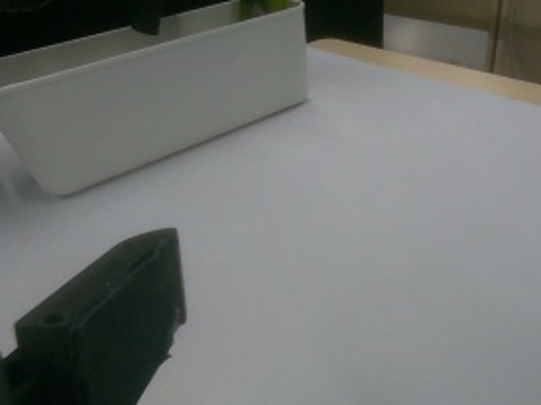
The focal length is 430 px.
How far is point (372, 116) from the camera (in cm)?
41.3
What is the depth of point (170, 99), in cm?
35.8
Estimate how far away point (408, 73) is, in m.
0.491
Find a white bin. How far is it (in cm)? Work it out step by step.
Position in the image: (109, 99)
Endpoints: (4, 133), (304, 59)
Size in pixels = sqrt((304 - 4)^2 + (133 - 59)^2) = 309 px
Actual size ≈ 25.6 cm
Distance = focal length * actual size / size in pixels = 430 * 25.6 / 309 = 35.6 cm
